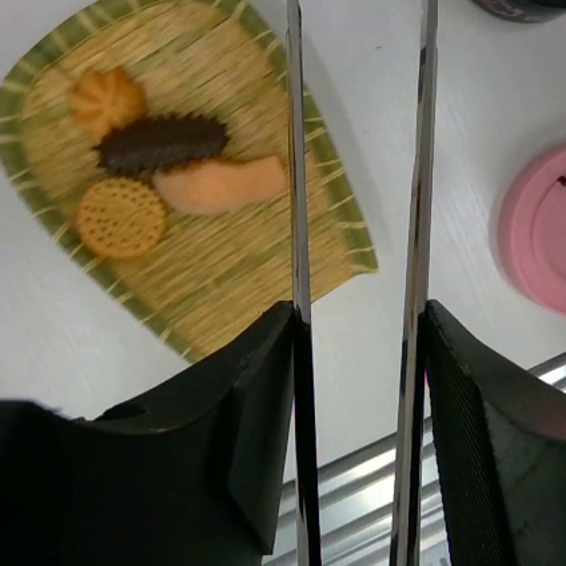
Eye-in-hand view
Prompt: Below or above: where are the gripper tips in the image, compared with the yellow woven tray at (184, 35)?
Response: Below.

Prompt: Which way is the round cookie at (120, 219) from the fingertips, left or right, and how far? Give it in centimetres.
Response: Left: 13.7 cm.

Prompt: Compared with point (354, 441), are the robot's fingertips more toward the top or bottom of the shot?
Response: Top.

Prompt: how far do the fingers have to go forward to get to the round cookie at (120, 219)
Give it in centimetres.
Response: 12.3 cm.

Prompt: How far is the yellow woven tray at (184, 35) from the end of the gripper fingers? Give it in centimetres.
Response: 22.6 cm.

